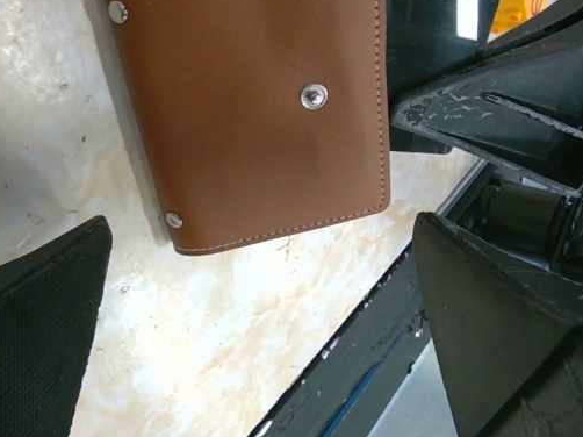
**Hey, is the small brown leather-like card holder @ x=247, y=9 within 10 centimetres of your fingertips right now? (yes/no)**
Yes

